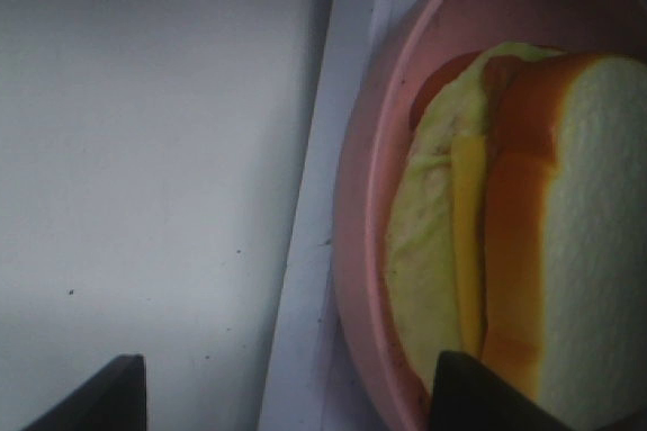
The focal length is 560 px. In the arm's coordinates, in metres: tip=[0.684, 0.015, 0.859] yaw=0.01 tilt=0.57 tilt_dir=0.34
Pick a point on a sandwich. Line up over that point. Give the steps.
Sandwich: at (594, 224)
Going straight down, the gripper lands at: (137, 286)
Gap right in the picture ≈ 0.107 m
Gap up in the picture ≈ 0.029 m
Picture right, in the arm's axes = (cos(yaw), sin(yaw)) = (cos(0.01), sin(0.01)) = (1.000, 0.010)
Picture up, in the arm's axes = (-sin(yaw), cos(yaw)) = (-0.010, 1.000)
Move = gap right × picture right + gap up × picture up = 0.107 × (1.000, 0.010) + 0.029 × (-0.010, 1.000) = (0.107, 0.030) m
Target = tip + move = (0.684, 0.015) + (0.107, 0.030) = (0.791, 0.045) m
Distance to move = √(0.107² + 0.030²) = 0.111 m
Lined up already (within 0.02 m)? 0.111 ≥ 0.02, so no
